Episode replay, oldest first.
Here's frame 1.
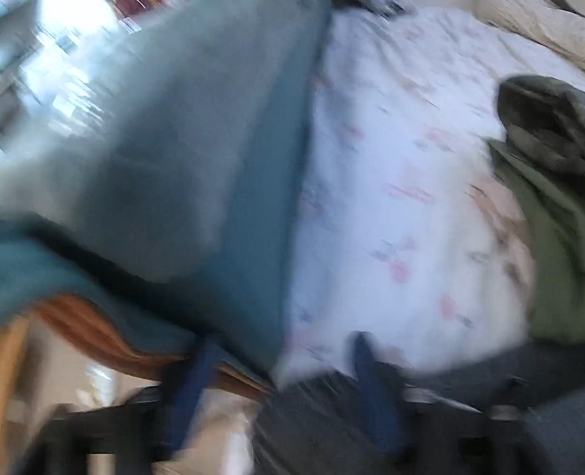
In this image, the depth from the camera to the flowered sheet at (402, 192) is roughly 25.6 cm.
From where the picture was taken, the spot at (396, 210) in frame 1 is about 24.4 cm away.
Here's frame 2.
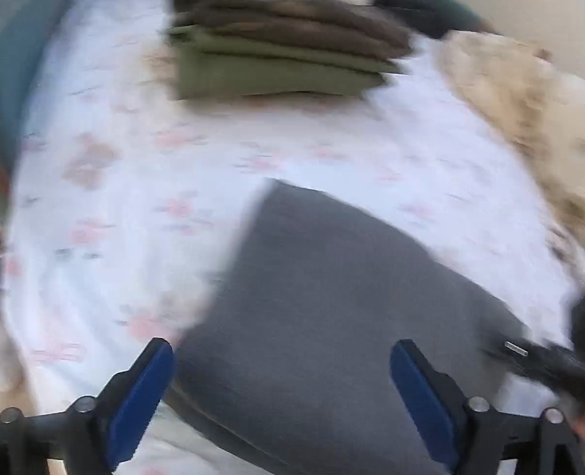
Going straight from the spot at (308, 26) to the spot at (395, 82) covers 32.7 cm.
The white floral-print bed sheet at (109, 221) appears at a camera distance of 23.1 cm.
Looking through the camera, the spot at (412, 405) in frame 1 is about 6.8 cm away.
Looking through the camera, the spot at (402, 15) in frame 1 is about 65.6 cm away.
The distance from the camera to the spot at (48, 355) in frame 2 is 15.7 cm.
